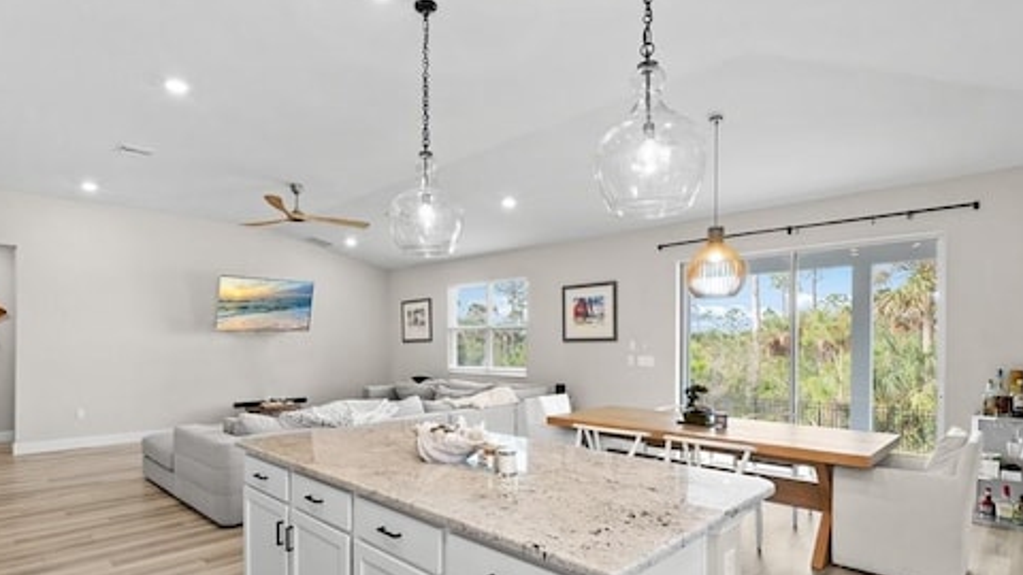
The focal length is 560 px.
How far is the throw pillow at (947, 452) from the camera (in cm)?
311.1
